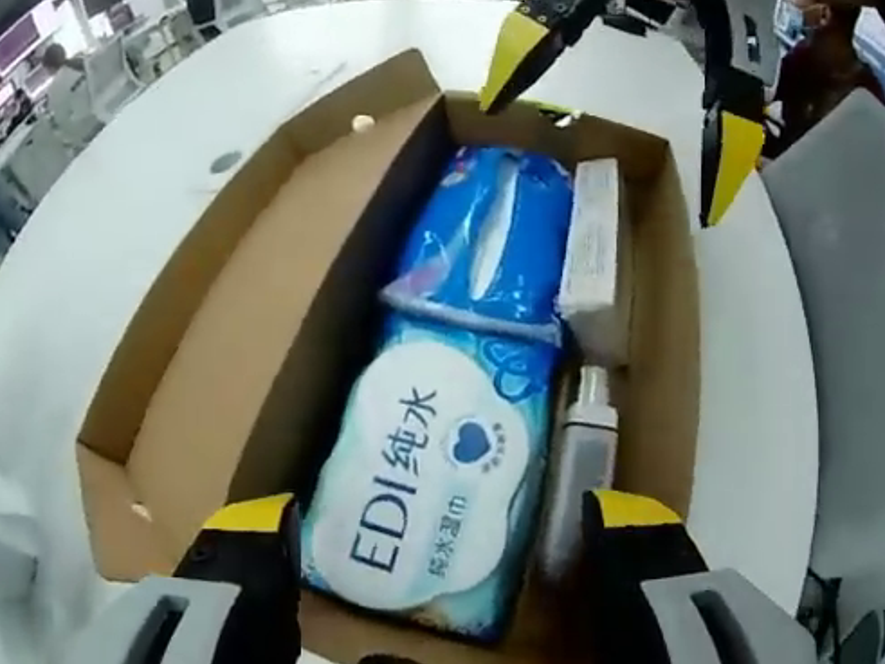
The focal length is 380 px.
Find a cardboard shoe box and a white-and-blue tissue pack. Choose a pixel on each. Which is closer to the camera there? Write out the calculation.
Cardboard shoe box: at (249, 338), depth: about 15.9 cm
White-and-blue tissue pack: at (422, 516), depth: about 13.0 cm
Compare the depths: 13.0 < 15.9
Answer: white-and-blue tissue pack
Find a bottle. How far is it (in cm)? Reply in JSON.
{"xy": [586, 450], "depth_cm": 16.6}
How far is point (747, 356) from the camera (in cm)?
21.1
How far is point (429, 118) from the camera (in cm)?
20.7
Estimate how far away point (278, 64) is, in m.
0.477
